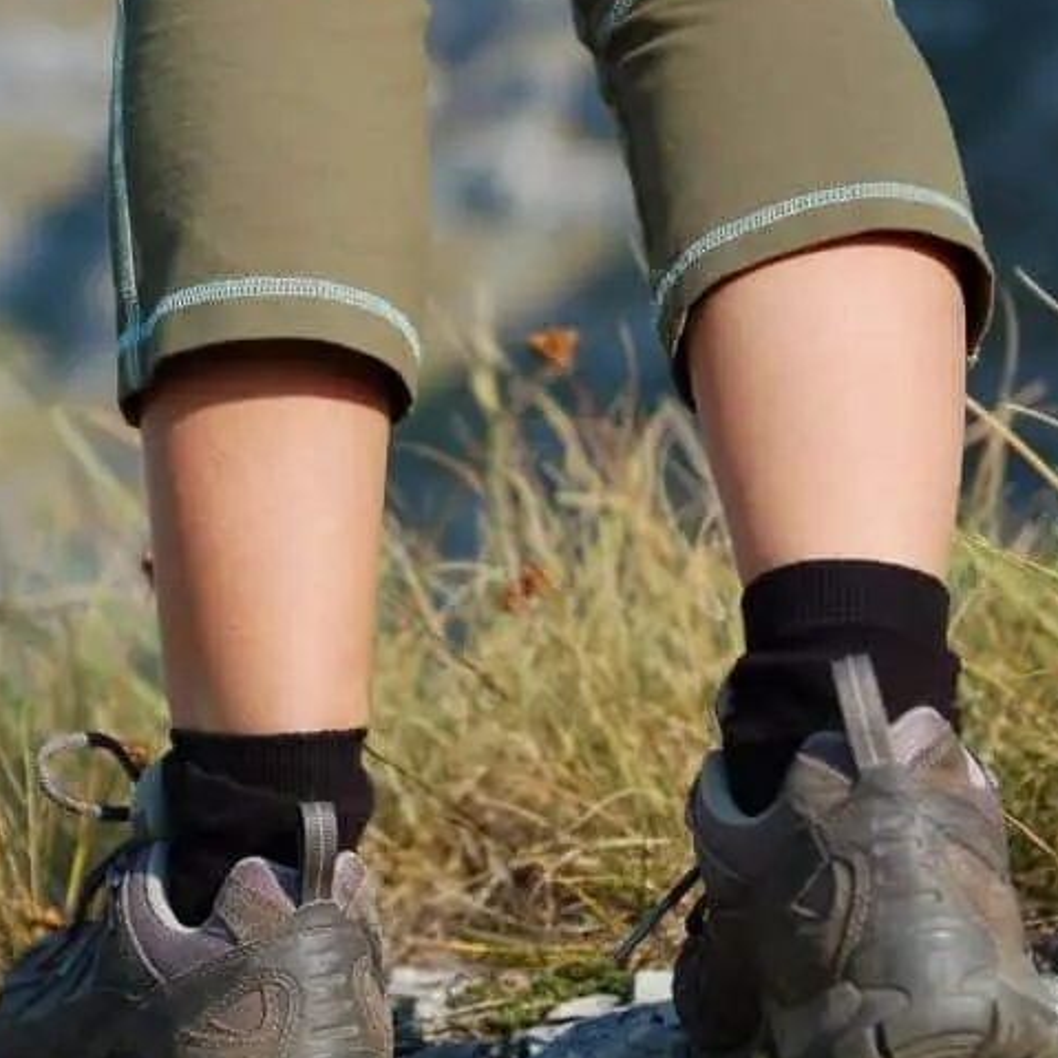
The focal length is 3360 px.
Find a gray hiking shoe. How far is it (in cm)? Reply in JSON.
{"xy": [860, 926], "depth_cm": 99.6}
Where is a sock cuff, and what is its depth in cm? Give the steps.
Position in the image: (844, 601)
Edges: (738, 604), (950, 597)
Apparent size = √((950 - 738)² + (604 - 597)²) = 212 px
Actual size ≈ 6.5 cm
Distance = focal length × actual size / apparent size = 3360 × 6.5 / 212 = 103.0 cm
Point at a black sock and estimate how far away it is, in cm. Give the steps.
Position in the image: (809, 648)
Edges: (723, 743), (935, 579)
Apparent size = √((935 - 723)² + (743 - 579)²) = 268 px
Actual size ≈ 8.3 cm
Distance = focal length × actual size / apparent size = 3360 × 8.3 / 268 = 104.1 cm
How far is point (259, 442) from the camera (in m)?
1.06
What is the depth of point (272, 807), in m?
1.10
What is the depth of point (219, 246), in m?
1.06
